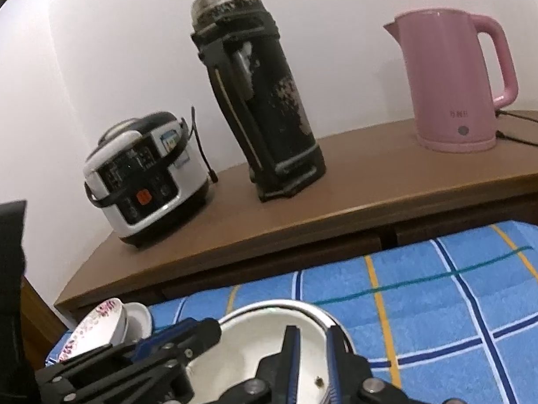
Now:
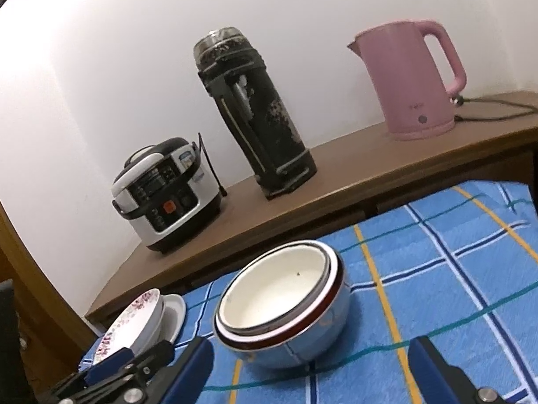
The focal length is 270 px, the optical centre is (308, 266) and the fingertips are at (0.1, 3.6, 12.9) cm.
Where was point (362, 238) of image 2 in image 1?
[376, 283]
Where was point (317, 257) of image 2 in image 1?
[318, 336]
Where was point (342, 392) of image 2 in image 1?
out of view
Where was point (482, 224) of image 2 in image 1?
[528, 295]
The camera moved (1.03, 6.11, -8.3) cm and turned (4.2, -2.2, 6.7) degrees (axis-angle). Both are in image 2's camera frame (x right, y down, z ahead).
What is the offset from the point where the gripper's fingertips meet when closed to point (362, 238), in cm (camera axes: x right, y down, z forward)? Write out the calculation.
Match in image 1: (376, 283)
Lens distortion: small
With the camera's turn undone = (376, 283) rotated by (-4.2, 2.2, -6.7) degrees = (390, 294)
Shift in y = 294 − 238 = 56 px
Pixels from centre = 294 − 266 = 28 px
Depth = (focal length × move down − pixels from centre × move ahead) / shift = (270 × 6.11 − 28 × (-8.3)) / 56 = (1649.7 − (-232.4)) / 56 = 1882.1 / 56 = 33.6 cm
Right of the camera = (x − centre x) × depth / focal length = (362 − 308) × 33.6 / 270 = 6.7 cm
Down from the camera = (y − centre y) × depth / focal length = (238 − 266) × 33.6 / 270 = -3.5 cm
From the fingertips = (right, down, depth) − fingertips = (6.7, -3.5, 33.6) − (0.1, 3.6, 12.9) = (6.6, -7.1, 20.7) cm
Between the fingers? no
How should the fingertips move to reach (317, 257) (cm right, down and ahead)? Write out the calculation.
Match in image 1: (318, 336)
Lens distortion: small
With the camera's turn undone = (318, 336) rotated by (-4.2, 2.2, -6.7) degrees = (338, 355)
Shift in y = 355 − 257 = 98 px
Pixels from centre = 355 − 266 = 89 px
Depth = (focal length × move down − pixels from centre × move ahead) / shift = (270 × 6.11 − 89 × (-8.3)) / 98 = (1649.7 − (-738.7)) / 98 = 2388.4 / 98 = 24.4 cm
Right of the camera = (x − centre x) × depth / focal length = (317 − 308) × 24.4 / 270 = 0.8 cm
Down from the camera = (y − centre y) × depth / focal length = (257 − 266) × 24.4 / 270 = -0.8 cm
From the fingertips = (right, down, depth) − fingertips = (0.8, -0.8, 24.4) − (0.1, 3.6, 12.9) = (0.7, -4.4, 11.5) cm
Between the fingers? no
